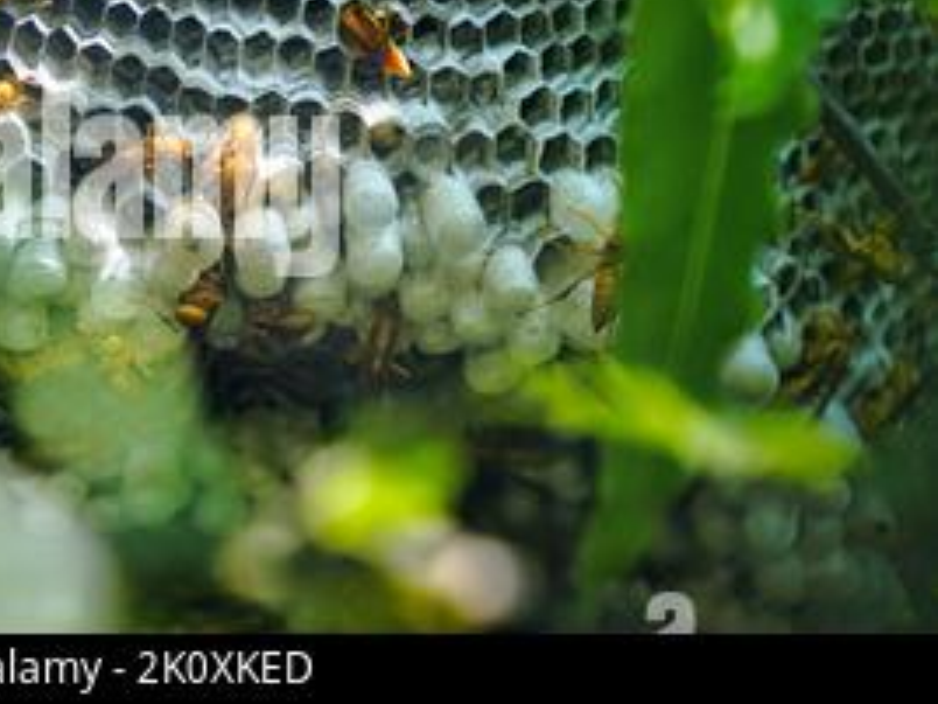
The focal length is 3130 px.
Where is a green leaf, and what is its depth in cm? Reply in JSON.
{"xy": [687, 425], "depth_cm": 33.8}
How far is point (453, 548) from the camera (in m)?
0.409
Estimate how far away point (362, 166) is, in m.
0.390
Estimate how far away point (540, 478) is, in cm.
41.3
